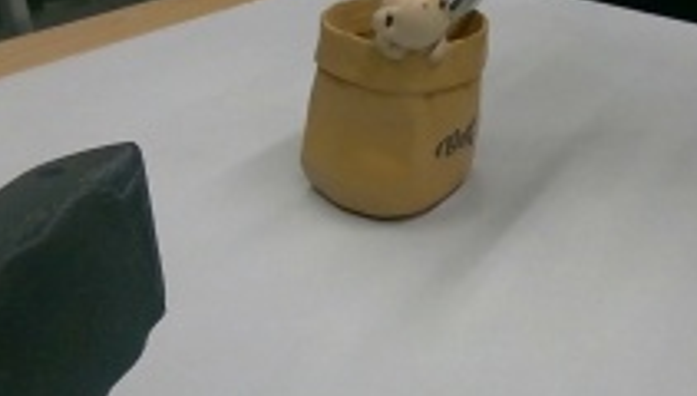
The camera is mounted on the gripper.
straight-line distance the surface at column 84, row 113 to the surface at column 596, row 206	26.9 cm
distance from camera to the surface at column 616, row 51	51.0 cm
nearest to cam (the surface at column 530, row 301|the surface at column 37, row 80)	the surface at column 530, row 301
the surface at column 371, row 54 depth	28.2 cm
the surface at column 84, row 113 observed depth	40.3 cm
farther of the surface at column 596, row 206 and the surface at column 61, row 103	the surface at column 61, row 103
